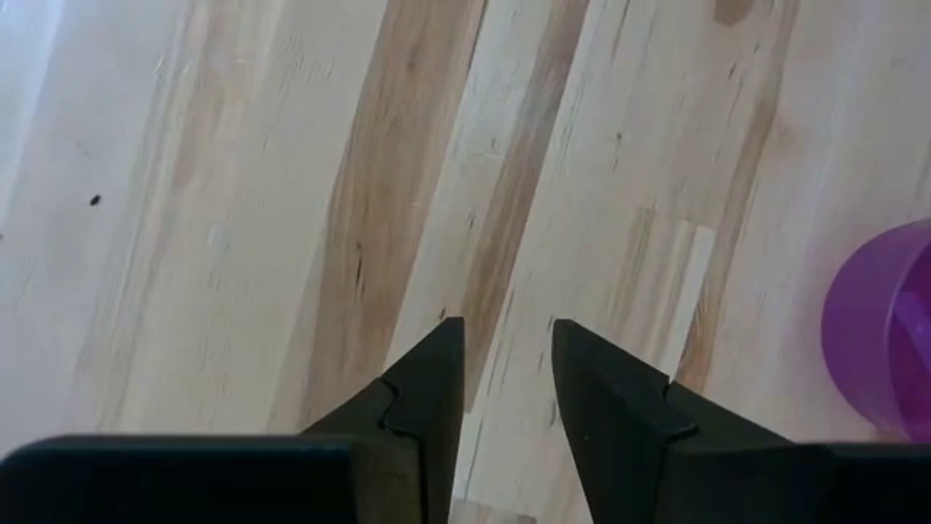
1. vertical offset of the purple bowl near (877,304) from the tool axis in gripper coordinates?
down 1.0 inches
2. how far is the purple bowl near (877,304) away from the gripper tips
approx. 7.0 inches
